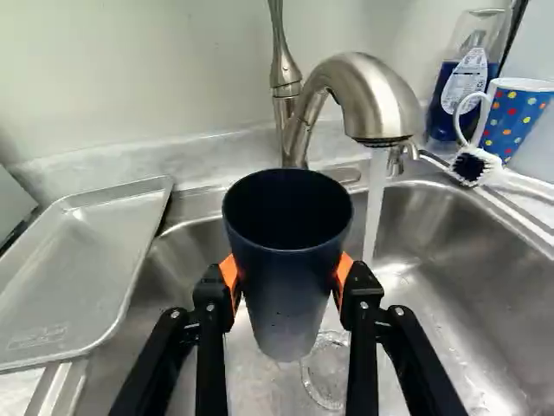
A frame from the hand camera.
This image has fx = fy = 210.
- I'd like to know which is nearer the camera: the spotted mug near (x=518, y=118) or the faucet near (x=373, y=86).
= faucet
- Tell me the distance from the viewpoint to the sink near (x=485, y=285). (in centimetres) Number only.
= 32.9
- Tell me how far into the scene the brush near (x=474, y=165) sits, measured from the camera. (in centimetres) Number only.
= 33.0
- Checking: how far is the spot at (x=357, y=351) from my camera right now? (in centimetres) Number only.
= 9.8
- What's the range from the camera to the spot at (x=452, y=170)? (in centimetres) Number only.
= 36.3
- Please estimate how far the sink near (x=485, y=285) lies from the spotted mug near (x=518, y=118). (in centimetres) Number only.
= 26.8
